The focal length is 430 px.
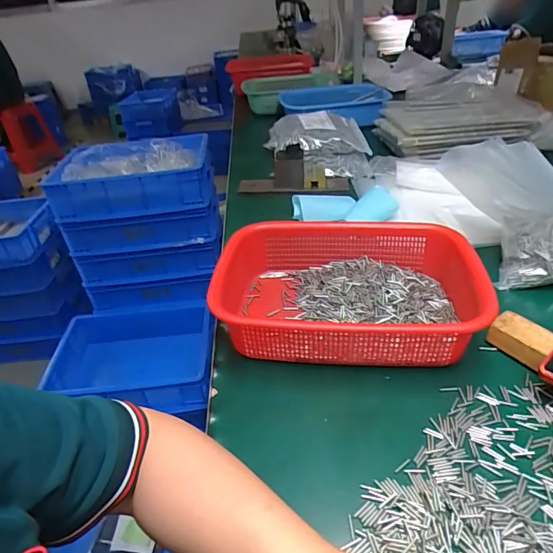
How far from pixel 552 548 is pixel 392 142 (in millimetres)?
834

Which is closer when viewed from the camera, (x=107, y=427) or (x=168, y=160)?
(x=107, y=427)

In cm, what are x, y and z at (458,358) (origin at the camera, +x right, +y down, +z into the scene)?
(18.5, 8.3, 43.2)

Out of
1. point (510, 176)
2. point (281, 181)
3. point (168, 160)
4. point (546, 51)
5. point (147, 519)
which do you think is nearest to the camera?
point (147, 519)

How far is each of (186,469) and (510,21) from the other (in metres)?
2.194

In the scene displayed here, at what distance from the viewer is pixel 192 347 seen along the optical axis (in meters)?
1.283

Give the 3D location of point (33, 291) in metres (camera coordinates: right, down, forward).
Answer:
(-0.819, 0.049, 1.437)

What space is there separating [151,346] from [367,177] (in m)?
0.815

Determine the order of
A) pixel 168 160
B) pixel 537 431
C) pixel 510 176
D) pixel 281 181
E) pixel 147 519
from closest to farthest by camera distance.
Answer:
1. pixel 147 519
2. pixel 537 431
3. pixel 510 176
4. pixel 281 181
5. pixel 168 160

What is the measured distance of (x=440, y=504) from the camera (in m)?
0.324

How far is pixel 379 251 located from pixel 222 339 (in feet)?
0.790

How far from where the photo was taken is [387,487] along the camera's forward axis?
1.110 feet

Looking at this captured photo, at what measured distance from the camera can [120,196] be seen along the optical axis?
3.516ft

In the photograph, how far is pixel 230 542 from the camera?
265mm

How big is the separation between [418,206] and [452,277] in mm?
293

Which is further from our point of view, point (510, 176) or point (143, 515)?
point (510, 176)

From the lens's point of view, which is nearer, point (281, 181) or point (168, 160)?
point (281, 181)

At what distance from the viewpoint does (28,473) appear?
0.782 ft

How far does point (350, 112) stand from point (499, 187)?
2.198 feet

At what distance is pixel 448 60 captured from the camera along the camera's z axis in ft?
5.030

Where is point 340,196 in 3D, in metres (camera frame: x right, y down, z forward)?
(0.112, -0.139, 0.741)

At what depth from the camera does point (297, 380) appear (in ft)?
1.442

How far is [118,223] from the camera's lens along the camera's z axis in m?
1.112
